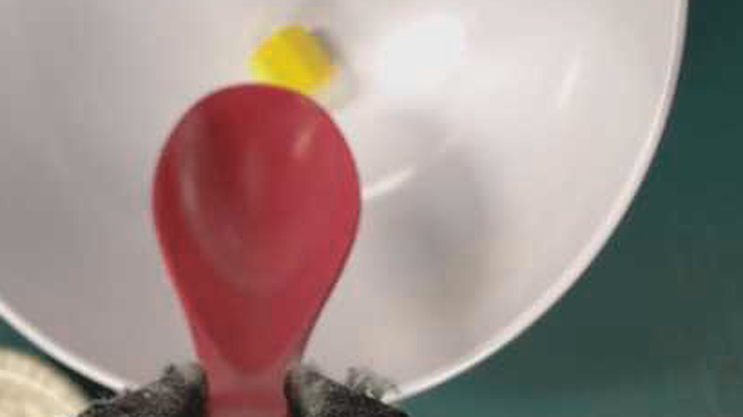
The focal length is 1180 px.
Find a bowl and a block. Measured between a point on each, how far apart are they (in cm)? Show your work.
Bowl: pixel (57, 109), depth ≈ 24.9 cm
Block: pixel (290, 58), depth ≈ 24.1 cm
Difference in the image plane ≈ 5.0 cm
Depth difference = 24.9 − 24.1 = 0.8 cm
Total distance = √(difference in the image plane² + depth difference²) = √(5.0² + 0.8²) = 5.1 cm
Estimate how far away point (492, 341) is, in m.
0.212
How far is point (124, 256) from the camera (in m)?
0.243
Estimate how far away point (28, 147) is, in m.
0.244
